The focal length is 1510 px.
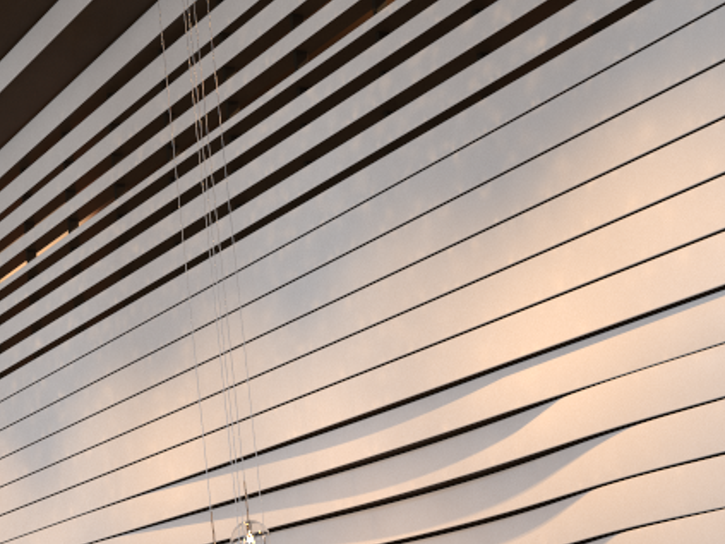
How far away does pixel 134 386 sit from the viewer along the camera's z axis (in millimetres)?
8222

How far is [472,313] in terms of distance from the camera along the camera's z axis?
6.16 meters

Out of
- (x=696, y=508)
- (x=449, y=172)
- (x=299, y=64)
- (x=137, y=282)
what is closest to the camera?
(x=696, y=508)

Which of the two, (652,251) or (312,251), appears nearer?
(652,251)

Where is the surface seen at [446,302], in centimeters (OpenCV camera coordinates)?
(34, 13, 628)

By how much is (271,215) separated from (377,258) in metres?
0.90

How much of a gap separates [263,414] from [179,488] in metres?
0.88

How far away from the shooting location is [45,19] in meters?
8.62

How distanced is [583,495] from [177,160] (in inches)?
129

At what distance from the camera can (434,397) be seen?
636cm

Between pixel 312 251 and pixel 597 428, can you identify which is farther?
pixel 312 251

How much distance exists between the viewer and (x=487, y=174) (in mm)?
6166

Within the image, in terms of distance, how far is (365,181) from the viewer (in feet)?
22.2

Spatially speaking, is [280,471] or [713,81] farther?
[280,471]

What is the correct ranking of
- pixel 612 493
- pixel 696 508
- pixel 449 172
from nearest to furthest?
pixel 696 508 → pixel 612 493 → pixel 449 172

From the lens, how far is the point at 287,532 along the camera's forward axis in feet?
24.0

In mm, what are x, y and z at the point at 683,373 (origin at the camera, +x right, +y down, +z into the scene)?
(1077, 353, 5322)

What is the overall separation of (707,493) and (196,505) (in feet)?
10.6

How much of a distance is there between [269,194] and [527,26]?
163cm

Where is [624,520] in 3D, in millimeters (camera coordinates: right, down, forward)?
(935, 885, 5480)

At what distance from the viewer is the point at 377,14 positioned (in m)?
6.84

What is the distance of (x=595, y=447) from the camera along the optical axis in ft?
18.5

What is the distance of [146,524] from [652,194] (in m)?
3.68
